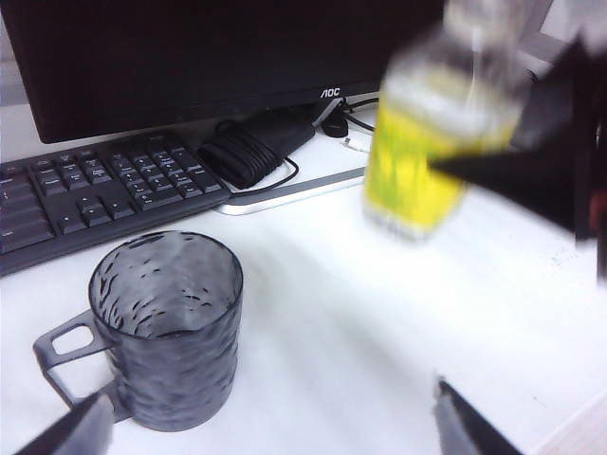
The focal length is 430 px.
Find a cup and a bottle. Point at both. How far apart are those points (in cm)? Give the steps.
Cup: pixel (163, 317), depth ≈ 29.2 cm
Bottle: pixel (453, 90), depth ≈ 19.9 cm
Gap across the image ≈ 20.7 cm
Depth gap = 29.2 − 19.9 = 9.3 cm
Total distance = √(gap across the image² + depth gap²) = √(20.7² + 9.3²) = 22.7 cm
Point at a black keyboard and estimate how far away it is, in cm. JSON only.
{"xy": [68, 201], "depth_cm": 36.5}
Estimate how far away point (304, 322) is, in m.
0.335
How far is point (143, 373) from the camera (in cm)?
21.8
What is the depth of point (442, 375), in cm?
31.7
